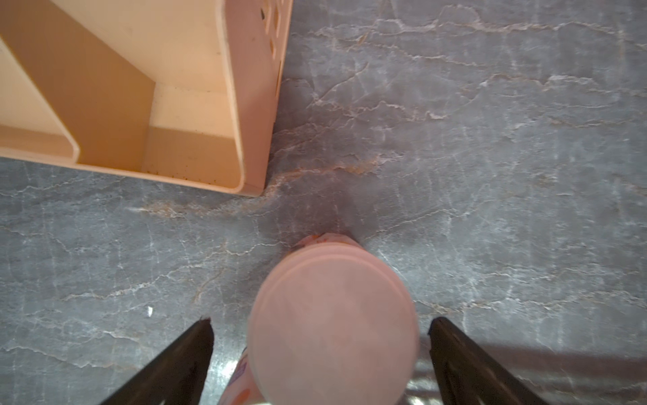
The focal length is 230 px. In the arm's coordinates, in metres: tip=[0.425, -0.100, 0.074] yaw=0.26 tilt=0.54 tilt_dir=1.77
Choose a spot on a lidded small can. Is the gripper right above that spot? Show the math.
Lidded small can: at (333, 315)
Going straight down, the gripper lands at: (321, 329)
Gap right in the picture: about 0.004 m
Gap up in the picture: about 0.010 m
Picture right, in the arm's axes = (cos(yaw), sin(yaw)) = (cos(0.26), sin(0.26)) = (0.966, 0.257)
Picture up, in the arm's axes = (-sin(yaw), cos(yaw)) = (-0.257, 0.966)
Move = gap right * picture right + gap up * picture up = 0.004 * (0.966, 0.257) + 0.010 * (-0.257, 0.966) = (0.001, 0.011) m
Goal = tip + move = (0.425, -0.100) + (0.001, 0.011) = (0.426, -0.089) m
Length of the move = sqrt(0.001^2 + 0.011^2) = 0.011 m
Lined up (within 0.02 m)? 0.011 < 0.02, so yes
